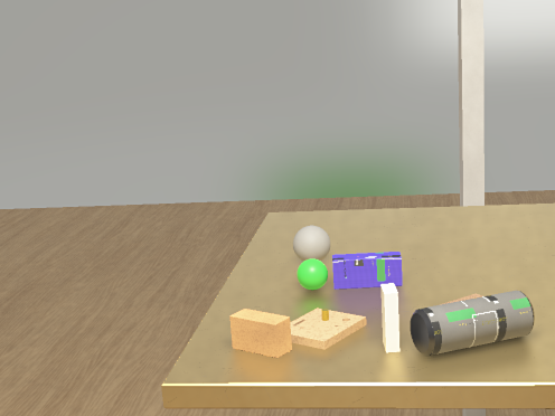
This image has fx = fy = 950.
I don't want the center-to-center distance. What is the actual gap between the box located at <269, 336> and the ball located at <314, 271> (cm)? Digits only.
17.9
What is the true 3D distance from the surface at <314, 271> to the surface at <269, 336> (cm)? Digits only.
22.8
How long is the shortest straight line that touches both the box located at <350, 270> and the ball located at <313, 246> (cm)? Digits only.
8.2
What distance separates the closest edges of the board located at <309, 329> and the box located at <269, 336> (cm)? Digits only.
1.9
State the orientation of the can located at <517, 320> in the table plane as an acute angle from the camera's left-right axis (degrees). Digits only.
20
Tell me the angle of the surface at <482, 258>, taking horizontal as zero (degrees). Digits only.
0
